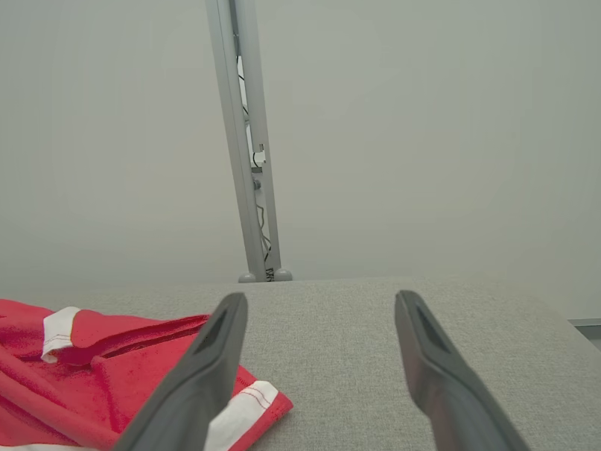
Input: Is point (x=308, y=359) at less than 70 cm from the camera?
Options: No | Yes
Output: Yes
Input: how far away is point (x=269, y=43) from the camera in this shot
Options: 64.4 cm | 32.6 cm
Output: 64.4 cm
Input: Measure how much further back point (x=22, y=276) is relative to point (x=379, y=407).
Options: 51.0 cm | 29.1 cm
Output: 51.0 cm
